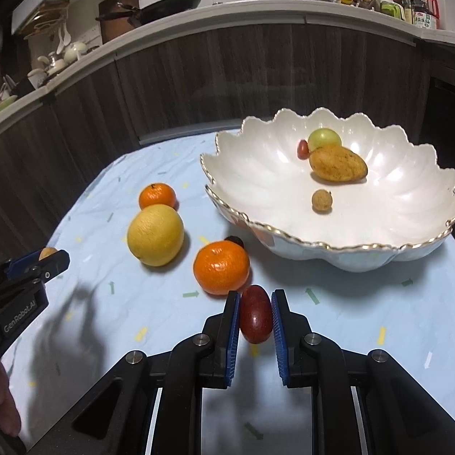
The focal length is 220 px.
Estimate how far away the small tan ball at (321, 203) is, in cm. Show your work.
Physical size ≈ 2.5 cm
Edge pixels: (320, 213), (323, 189)
Apparent size = √((323 - 320)² + (213 - 189)²) = 24 px
Distance = focal length · physical size / apparent size = 220 · 2.5 / 24 = 22.9 cm
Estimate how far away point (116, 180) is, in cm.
33.7
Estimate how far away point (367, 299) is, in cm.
16.3
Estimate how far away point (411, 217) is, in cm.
20.2
